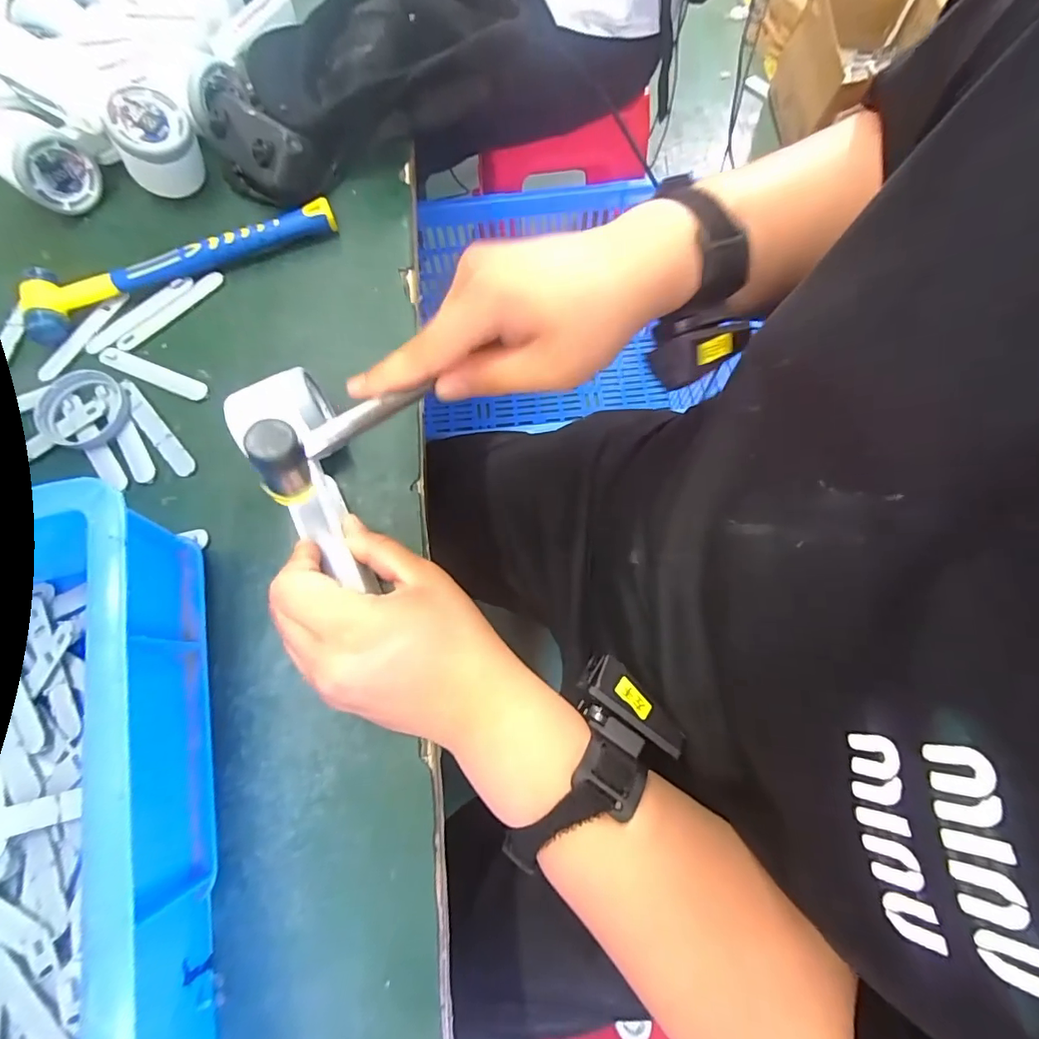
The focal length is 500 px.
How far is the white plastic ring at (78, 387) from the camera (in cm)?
36.3
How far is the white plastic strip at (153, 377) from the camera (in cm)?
37.3
